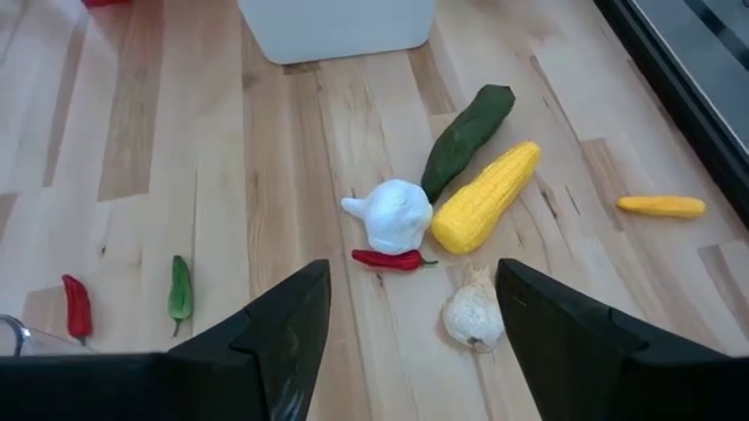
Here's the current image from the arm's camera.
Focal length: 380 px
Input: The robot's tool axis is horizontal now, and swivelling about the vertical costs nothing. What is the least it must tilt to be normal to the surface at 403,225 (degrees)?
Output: 35 deg
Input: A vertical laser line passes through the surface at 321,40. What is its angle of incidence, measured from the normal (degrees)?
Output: 86 deg
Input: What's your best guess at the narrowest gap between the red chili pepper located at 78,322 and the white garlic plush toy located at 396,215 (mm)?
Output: 207 millimetres
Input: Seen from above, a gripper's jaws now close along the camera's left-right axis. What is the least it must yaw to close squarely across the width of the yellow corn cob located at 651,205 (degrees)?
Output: 79 deg
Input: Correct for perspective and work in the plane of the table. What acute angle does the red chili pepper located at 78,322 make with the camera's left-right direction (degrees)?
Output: 62 deg
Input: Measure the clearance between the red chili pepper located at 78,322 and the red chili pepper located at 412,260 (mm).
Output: 202 millimetres
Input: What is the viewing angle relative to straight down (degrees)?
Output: 27 deg
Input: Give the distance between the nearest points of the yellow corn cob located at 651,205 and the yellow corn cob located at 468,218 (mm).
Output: 73 millimetres
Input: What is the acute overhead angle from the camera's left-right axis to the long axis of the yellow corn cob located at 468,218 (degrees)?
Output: 44 deg
